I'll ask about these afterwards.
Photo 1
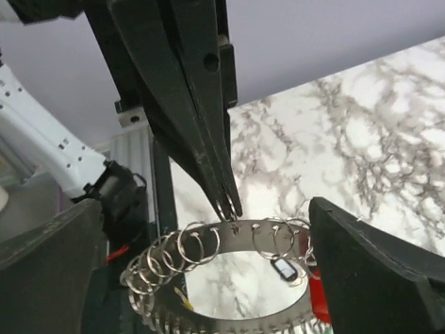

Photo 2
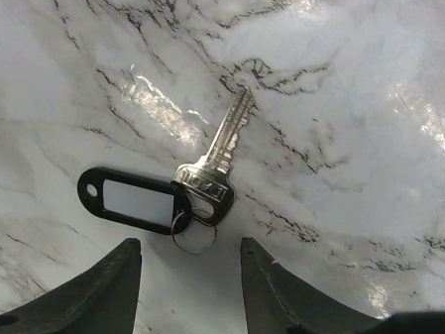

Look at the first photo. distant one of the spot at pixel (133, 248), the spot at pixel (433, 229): The spot at pixel (133, 248).
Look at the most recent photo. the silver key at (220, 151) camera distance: 5.7 inches.
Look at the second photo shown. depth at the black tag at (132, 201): 6.1 inches.
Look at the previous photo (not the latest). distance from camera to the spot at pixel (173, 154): 8.9 inches.
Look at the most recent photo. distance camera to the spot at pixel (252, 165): 5.6 inches.
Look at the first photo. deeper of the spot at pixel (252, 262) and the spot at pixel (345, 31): The spot at pixel (345, 31).
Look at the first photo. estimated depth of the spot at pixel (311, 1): 28.4 inches.
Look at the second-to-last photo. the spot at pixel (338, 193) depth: 23.0 inches.
